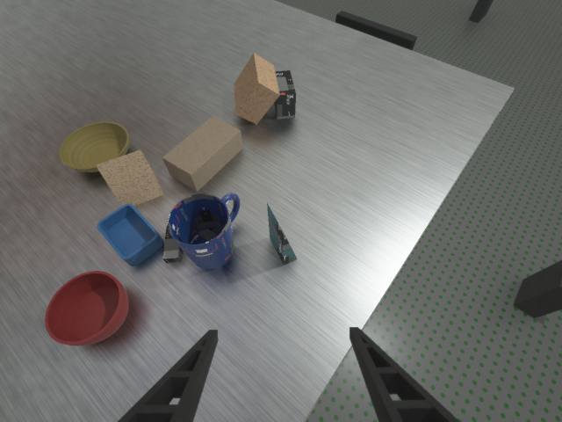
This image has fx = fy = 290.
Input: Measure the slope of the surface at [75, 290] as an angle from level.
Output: 79 degrees
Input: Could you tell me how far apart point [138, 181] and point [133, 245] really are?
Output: 10.1 cm
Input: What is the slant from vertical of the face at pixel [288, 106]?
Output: 0 degrees
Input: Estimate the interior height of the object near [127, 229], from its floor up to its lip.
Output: 2.0 cm
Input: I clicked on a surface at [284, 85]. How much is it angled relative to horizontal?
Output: 0 degrees
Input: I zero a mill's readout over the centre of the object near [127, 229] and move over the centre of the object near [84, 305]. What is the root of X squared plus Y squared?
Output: 11.2 cm
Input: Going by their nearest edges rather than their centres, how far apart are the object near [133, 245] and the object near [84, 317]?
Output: 2.6 cm
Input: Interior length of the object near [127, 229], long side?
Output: 7.7 cm
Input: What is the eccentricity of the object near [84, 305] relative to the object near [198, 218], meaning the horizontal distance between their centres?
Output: 16.5 cm
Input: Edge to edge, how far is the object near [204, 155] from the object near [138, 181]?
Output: 2.2 cm
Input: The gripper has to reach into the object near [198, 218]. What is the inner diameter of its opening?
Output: 7.3 cm
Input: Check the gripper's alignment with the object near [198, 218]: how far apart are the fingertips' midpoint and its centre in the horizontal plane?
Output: 19.6 cm
